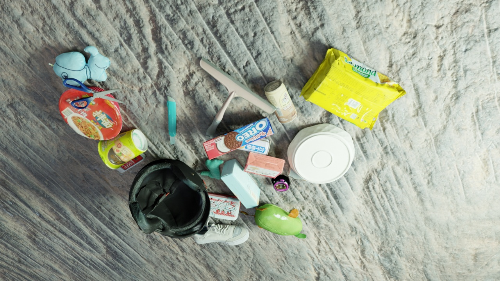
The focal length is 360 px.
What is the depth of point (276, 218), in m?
1.266
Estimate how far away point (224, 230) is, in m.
1.359
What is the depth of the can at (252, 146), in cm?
111.7
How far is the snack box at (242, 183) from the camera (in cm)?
122.4
